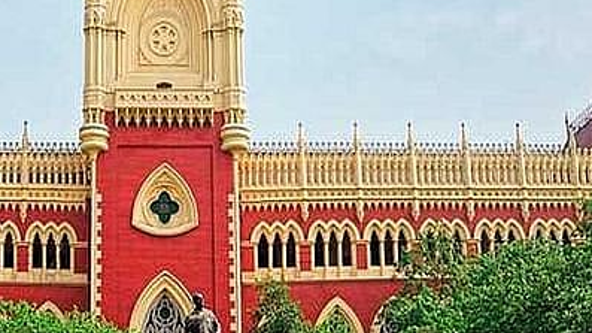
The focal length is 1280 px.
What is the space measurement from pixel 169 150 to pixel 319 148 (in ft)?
18.2

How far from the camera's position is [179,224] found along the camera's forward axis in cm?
4410

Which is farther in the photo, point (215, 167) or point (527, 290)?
point (215, 167)

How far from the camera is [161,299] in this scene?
43372mm

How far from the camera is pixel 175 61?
4600 cm

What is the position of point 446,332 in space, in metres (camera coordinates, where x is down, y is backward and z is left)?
(4.30, -33.76, -3.87)

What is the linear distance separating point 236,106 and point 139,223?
534 cm

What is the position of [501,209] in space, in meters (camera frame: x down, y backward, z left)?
(1.53, -46.19, -7.21)

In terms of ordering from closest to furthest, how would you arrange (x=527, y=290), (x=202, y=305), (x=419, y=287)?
(x=202, y=305) < (x=527, y=290) < (x=419, y=287)

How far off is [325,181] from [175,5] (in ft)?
27.8

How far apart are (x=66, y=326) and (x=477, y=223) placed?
16.4m

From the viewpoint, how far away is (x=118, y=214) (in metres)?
43.8

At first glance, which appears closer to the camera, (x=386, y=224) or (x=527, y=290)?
(x=527, y=290)

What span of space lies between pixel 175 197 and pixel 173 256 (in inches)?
83.4

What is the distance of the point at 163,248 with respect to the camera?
4366cm

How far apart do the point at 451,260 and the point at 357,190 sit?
5174 mm

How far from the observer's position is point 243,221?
45.2m

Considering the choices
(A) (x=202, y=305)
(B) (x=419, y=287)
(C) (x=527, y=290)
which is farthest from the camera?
(B) (x=419, y=287)

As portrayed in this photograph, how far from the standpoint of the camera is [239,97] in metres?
45.0

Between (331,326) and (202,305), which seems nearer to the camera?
(202,305)

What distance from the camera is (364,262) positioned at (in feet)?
148

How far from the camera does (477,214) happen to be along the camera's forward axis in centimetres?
4596

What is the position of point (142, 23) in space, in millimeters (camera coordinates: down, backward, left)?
(-5223, -46212, 5585)
